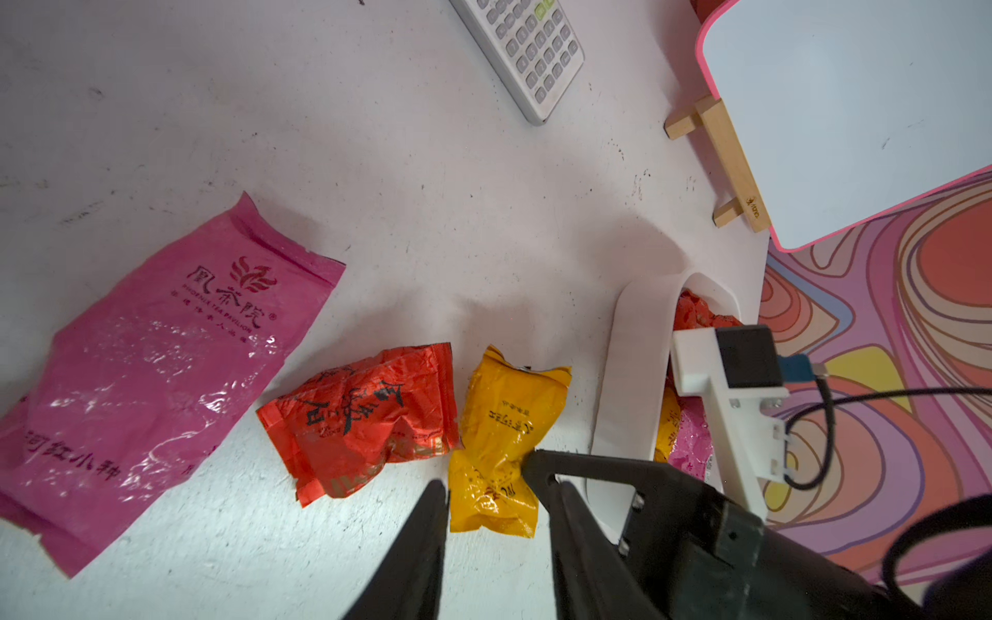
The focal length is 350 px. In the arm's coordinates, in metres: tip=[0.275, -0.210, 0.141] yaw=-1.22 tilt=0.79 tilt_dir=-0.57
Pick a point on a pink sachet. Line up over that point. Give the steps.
Pink sachet: at (163, 362)
Where the gripper would land: (378, 415)
Gap right in the image ≈ -0.075 m
Gap up in the image ≈ 0.031 m
Image right, in the arm's axes = (cos(yaw), sin(yaw)) = (cos(-1.22), sin(-1.22)) = (0.344, -0.939)
Image up, in the arm's axes = (-sin(yaw), cos(yaw)) = (0.939, 0.344)
Move = gap right × image right + gap up × image up = -0.075 × (0.344, -0.939) + 0.031 × (0.939, 0.344) = (0.003, 0.081) m
Target = tip + move = (0.275, -0.210) + (0.003, 0.081) = (0.278, -0.129) m
Distance to move = √(0.003² + 0.081²) = 0.081 m
Lined up before moving (within 0.02 m)? 0.081 ≥ 0.02, so no
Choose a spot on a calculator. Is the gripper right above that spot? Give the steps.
Calculator: at (521, 31)
Where the gripper would land: (378, 415)
Gap right in the image ≈ 0.107 m
Gap up in the image ≈ 0.223 m
Image right, in the arm's axes = (cos(yaw), sin(yaw)) = (cos(-1.22), sin(-1.22)) = (0.344, -0.939)
Image up, in the arm's axes = (-sin(yaw), cos(yaw)) = (0.939, 0.344)
Move = gap right × image right + gap up × image up = 0.107 × (0.344, -0.939) + 0.223 × (0.939, 0.344) = (0.246, -0.024) m
Target = tip + move = (0.275, -0.210) + (0.246, -0.024) = (0.521, -0.234) m
Distance to move = √(0.246² + (-0.024)²) = 0.247 m
Lined up (within 0.02 m)? 0.247 ≥ 0.02, so no
